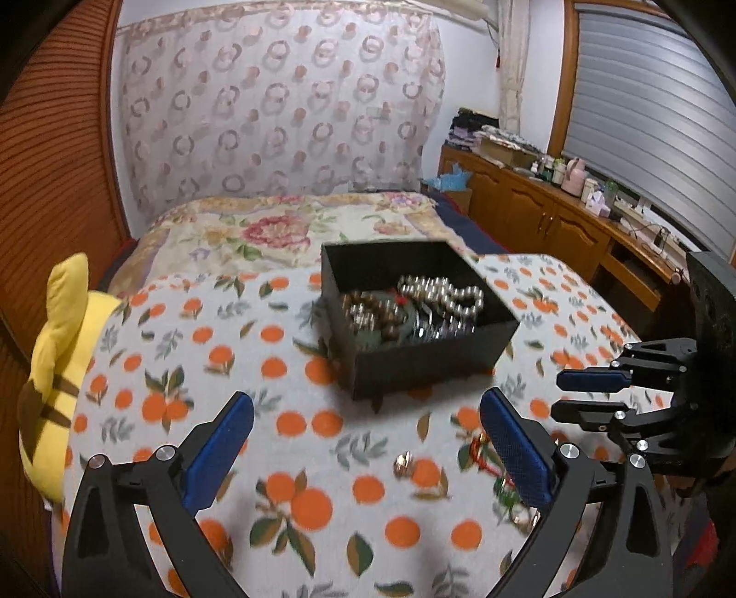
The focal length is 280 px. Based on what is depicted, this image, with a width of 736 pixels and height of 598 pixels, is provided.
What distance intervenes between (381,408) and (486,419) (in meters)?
0.10

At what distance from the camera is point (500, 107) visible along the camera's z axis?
1603 mm

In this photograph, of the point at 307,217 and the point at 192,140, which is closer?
the point at 307,217

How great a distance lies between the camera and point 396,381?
192mm

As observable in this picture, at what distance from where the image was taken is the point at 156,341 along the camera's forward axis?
0.690ft

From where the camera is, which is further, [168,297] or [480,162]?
[480,162]

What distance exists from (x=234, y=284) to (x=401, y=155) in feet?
6.72

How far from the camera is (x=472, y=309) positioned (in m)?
0.23

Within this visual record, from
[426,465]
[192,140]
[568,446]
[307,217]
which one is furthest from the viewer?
[192,140]

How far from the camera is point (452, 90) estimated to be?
5.418 ft

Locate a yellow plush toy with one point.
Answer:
(55, 350)

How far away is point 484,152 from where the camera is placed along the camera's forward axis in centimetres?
160.8

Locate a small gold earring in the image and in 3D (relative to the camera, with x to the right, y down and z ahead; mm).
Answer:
[405,460], at (24, 95, 165)

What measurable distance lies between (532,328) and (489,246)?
884mm

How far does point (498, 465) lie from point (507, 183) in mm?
1778

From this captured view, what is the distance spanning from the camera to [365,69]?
140.7cm

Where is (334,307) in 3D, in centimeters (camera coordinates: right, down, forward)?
(-2.6, -0.4, 21.5)

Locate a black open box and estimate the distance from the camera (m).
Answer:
[433,364], 0.190 m

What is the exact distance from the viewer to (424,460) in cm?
16.6

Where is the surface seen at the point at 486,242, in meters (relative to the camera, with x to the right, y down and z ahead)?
(0.495, -0.296, 1.082)

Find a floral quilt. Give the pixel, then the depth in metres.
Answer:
[285,230], 1.001 metres
